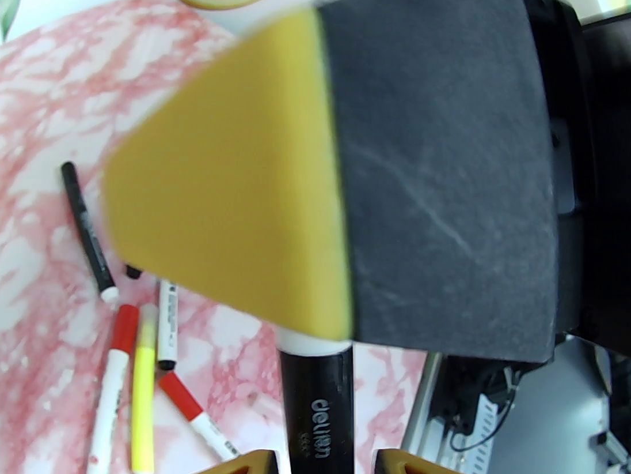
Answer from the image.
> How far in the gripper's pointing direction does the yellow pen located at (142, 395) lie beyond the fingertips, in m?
0.122 metres
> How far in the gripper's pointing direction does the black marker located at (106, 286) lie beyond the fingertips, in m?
0.175 metres
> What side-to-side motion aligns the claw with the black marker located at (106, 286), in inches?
left: 6.1 inches
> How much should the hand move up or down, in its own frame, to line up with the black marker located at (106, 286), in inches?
down: 1.8 inches
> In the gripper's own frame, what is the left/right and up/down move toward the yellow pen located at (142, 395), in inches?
left: 4.7 inches, then down: 4.2 inches
